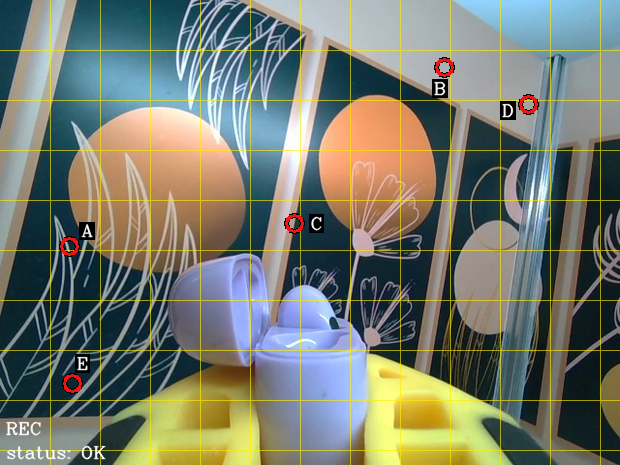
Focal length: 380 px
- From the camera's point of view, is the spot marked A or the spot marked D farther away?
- The spot marked D is the farther one.
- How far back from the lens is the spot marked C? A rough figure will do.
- It's roughly 24 in from the lens.
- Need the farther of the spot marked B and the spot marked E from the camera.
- It would be the spot marked B.
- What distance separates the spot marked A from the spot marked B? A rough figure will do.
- 29 in
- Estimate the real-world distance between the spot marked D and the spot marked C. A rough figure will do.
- Around 26 in.
